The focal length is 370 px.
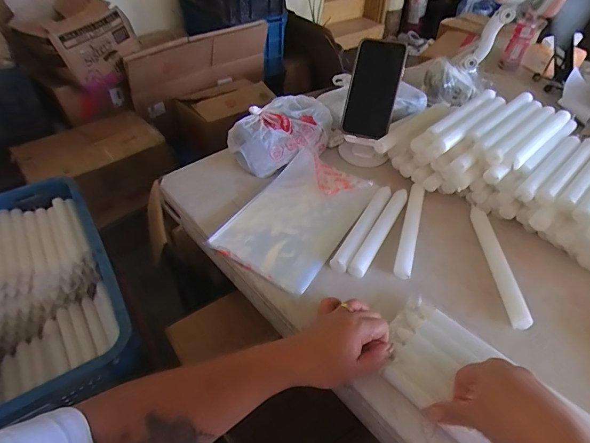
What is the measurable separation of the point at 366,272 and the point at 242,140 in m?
0.301

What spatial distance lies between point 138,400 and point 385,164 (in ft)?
1.778

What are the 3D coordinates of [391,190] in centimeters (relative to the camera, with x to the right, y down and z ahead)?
(16.1, -5.2, 61.1)

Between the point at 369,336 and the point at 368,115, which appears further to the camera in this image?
the point at 368,115

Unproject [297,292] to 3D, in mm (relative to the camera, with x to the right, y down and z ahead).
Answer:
(4, 91, 467)

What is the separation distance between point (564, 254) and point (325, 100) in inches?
19.91

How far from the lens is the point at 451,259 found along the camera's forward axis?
20.20 inches

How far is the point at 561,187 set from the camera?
0.489 m

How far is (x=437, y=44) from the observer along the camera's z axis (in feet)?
6.066

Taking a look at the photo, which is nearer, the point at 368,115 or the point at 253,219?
the point at 253,219

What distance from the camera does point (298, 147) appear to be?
2.111ft

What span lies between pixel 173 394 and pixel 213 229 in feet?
0.838

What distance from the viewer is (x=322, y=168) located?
2.089 ft

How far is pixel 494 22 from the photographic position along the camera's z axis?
784 millimetres

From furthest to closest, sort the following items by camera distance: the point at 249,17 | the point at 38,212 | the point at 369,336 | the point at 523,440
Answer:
the point at 249,17 → the point at 38,212 → the point at 369,336 → the point at 523,440

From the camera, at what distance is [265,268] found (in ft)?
1.615

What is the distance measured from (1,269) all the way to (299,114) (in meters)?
0.660

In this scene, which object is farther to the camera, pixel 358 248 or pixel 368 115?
pixel 368 115

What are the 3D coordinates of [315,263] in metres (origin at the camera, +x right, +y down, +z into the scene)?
(0.028, 0.057, 0.500)

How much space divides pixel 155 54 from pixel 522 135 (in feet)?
4.731

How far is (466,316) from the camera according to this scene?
45.8cm

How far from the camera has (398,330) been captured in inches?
16.68

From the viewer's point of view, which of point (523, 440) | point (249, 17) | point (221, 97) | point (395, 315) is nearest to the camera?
point (523, 440)
